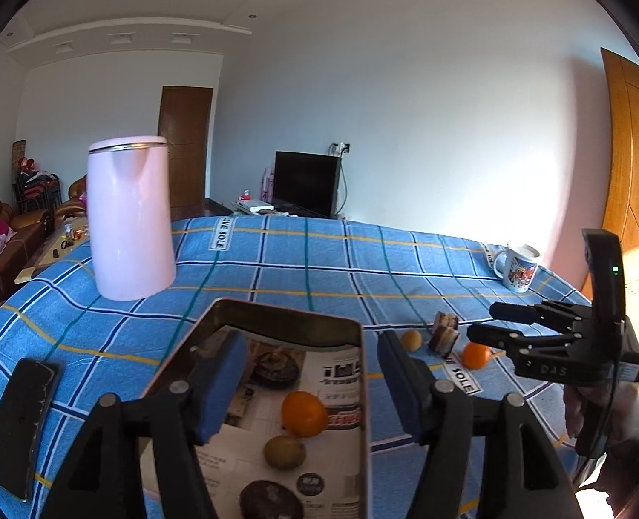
Q1. between the spot at pixel x=139, y=101 and the spot at pixel x=220, y=98 which is further from camera
A. the spot at pixel x=139, y=101
B. the spot at pixel x=220, y=98
A1. B. the spot at pixel x=220, y=98

Q2. between the spot at pixel x=182, y=207 and the spot at pixel x=519, y=358 which is further from camera
A. the spot at pixel x=182, y=207
B. the spot at pixel x=519, y=358
A2. A. the spot at pixel x=182, y=207

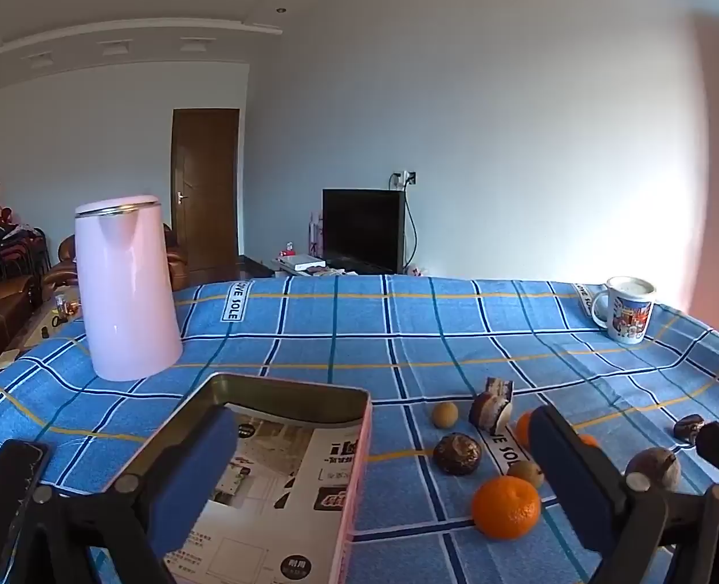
Q3. between the spot at pixel x=623, y=454 and the spot at pixel x=557, y=236 which is further from camera
A. the spot at pixel x=623, y=454
B. the spot at pixel x=557, y=236
A3. B. the spot at pixel x=557, y=236

Q4. between the spot at pixel x=322, y=89 and the spot at pixel x=213, y=117 which is further from camera
A. the spot at pixel x=322, y=89
B. the spot at pixel x=213, y=117
A4. B. the spot at pixel x=213, y=117

